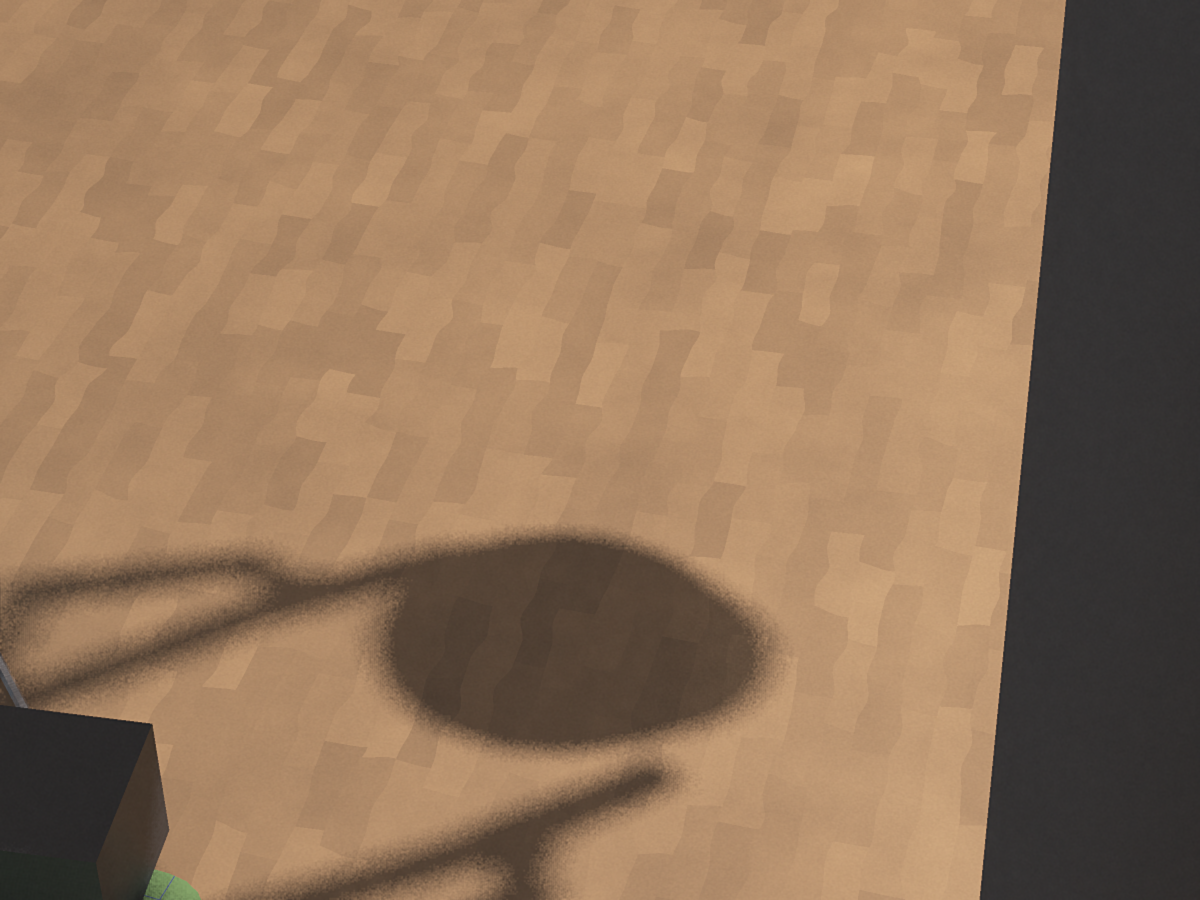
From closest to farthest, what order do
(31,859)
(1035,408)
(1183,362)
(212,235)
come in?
(1183,362) < (1035,408) < (31,859) < (212,235)

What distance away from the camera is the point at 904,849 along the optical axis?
724mm

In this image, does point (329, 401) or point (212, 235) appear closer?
point (329, 401)

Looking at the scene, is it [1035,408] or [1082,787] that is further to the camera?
[1082,787]

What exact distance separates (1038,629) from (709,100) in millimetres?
715

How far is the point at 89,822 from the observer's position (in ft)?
2.22

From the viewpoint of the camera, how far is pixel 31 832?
26.54 inches

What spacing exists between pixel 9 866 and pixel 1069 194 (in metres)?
0.48

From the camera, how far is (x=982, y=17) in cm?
104.6

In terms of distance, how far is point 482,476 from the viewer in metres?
0.84

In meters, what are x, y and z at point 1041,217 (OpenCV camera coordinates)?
(0.154, -0.081, 0.945)

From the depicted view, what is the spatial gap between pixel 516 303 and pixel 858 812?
0.815ft

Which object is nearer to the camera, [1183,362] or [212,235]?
[1183,362]

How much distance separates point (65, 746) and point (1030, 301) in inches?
14.76

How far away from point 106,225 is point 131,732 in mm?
291

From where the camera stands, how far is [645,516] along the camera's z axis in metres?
0.83

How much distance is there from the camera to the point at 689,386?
874mm

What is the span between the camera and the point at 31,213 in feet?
3.11

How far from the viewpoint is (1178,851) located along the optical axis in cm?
31.4

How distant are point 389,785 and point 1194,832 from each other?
0.45m

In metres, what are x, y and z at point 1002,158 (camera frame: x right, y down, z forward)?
(0.145, -0.105, 0.973)

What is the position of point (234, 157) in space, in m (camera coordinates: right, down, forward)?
(-0.132, -0.105, 0.975)

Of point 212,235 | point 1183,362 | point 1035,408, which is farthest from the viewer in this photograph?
point 212,235
